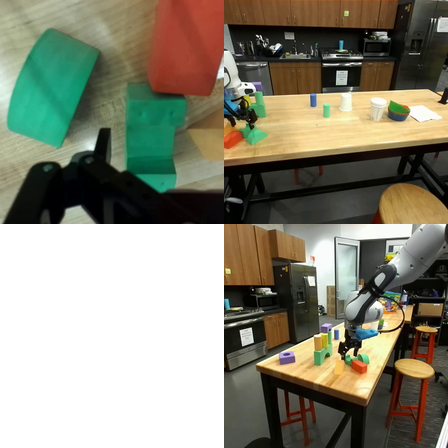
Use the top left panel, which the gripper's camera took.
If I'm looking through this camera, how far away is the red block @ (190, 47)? 12.3 cm
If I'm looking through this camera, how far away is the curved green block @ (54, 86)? 13.9 cm
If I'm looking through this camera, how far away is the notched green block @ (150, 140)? 16.6 cm
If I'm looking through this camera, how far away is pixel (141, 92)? 15.1 cm
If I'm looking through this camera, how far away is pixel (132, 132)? 16.5 cm
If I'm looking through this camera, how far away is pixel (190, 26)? 11.9 cm
